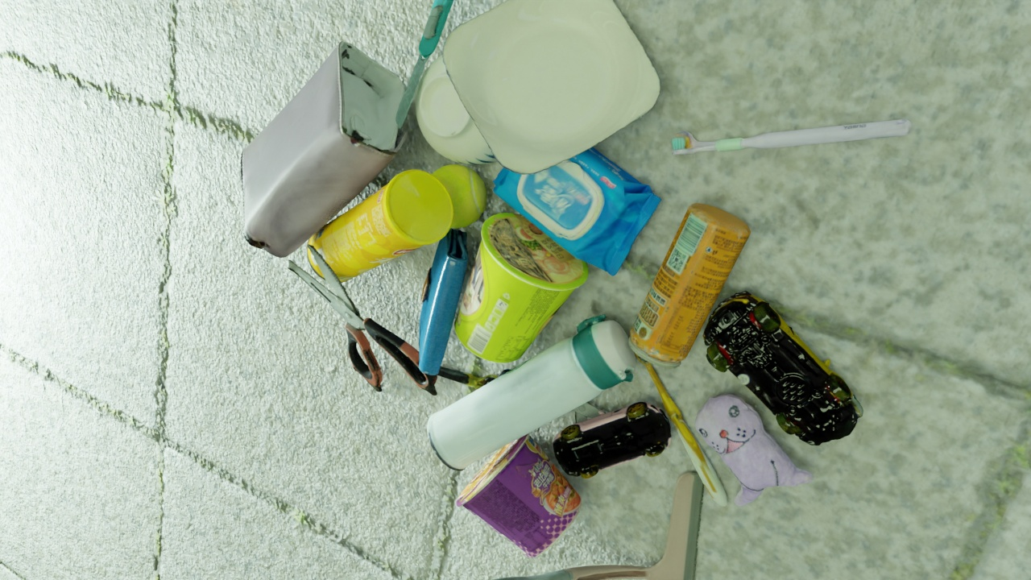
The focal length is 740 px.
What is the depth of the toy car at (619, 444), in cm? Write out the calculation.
Opposite edges: (556, 459), (669, 420)
Real size parallel to the image plane ≈ 12.0 cm
Size in the image = √((669 - 556)² + (459 - 420)²) = 120 px
Depth = focal length · real size / size in the image = 740 · 12.0 / 120 = 74.0 cm
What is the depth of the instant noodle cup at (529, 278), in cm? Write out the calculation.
Opposite edges: (546, 235), (463, 346)
Real size parallel to the image plane ≈ 13.8 cm
Size in the image = √((546 - 463)² + (346 - 235)²) = 139 px
Depth = focal length · real size / size in the image = 740 · 13.8 / 139 = 73.5 cm
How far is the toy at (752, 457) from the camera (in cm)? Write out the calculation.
Opposite edges: (723, 394), (772, 486)
Real size parallel to the image plane ≈ 9.8 cm
Size in the image = √((772 - 723)² + (486 - 394)²) = 104 px
Depth = focal length · real size / size in the image = 740 · 9.8 / 104 = 69.7 cm
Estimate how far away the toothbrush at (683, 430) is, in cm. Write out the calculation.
Opposite edges: (641, 358), (726, 505)
Real size parallel to the image plane ≈ 16.7 cm
Size in the image = √((726 - 641)² + (505 - 358)²) = 170 px
Depth = focal length · real size / size in the image = 740 · 16.7 / 170 = 72.7 cm
